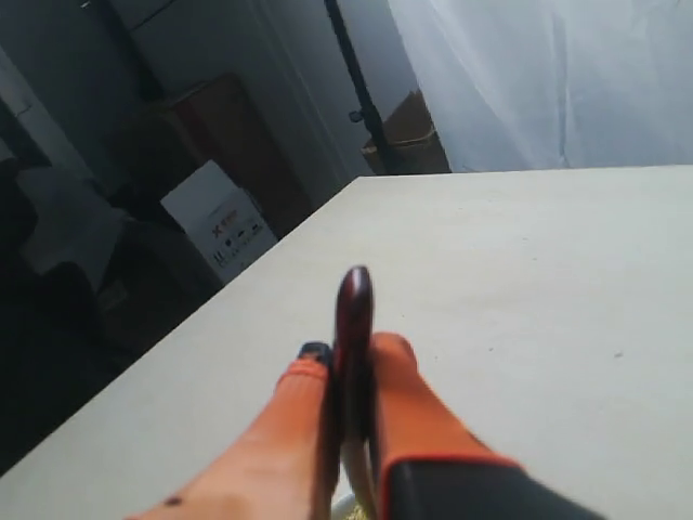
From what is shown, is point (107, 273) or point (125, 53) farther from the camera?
point (125, 53)

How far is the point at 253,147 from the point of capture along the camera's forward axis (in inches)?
67.39

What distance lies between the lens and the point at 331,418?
8.4 cm

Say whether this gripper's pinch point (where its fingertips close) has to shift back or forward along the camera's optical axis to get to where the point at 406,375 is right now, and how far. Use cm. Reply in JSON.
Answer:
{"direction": "back", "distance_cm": 2.2}

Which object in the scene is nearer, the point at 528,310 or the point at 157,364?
the point at 528,310

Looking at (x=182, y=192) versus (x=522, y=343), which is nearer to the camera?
(x=522, y=343)

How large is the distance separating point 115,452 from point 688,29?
0.70 metres

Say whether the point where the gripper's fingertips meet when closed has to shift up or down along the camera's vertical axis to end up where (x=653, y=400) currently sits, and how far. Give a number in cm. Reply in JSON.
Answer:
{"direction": "down", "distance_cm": 5.7}

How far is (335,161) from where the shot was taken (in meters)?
1.60

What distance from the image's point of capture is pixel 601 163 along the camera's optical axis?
674 millimetres

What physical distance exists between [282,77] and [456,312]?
1.24 metres

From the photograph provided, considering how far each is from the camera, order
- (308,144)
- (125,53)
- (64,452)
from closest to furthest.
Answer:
(64,452) < (308,144) < (125,53)

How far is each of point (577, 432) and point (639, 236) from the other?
0.628 ft

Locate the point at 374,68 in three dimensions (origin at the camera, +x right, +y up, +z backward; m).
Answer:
(0.061, 0.358, -1.131)

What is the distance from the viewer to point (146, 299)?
1555mm

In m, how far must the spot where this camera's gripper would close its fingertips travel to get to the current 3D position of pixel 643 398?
0.26

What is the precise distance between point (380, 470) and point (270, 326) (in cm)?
51.0

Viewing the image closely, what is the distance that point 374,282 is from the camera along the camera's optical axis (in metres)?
0.55

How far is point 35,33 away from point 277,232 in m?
1.54

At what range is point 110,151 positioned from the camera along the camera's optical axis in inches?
76.67

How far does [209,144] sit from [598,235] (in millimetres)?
1356

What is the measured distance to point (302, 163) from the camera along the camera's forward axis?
1721 millimetres

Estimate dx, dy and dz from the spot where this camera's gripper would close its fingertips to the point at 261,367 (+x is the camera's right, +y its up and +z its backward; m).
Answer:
(-0.081, -0.090, -0.389)

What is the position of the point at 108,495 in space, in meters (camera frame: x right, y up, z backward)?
(-0.199, -0.217, -0.453)

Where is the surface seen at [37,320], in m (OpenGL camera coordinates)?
(-0.476, -0.127, -0.833)

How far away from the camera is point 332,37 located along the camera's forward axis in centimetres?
130.9

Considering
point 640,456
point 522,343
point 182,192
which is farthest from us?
point 182,192
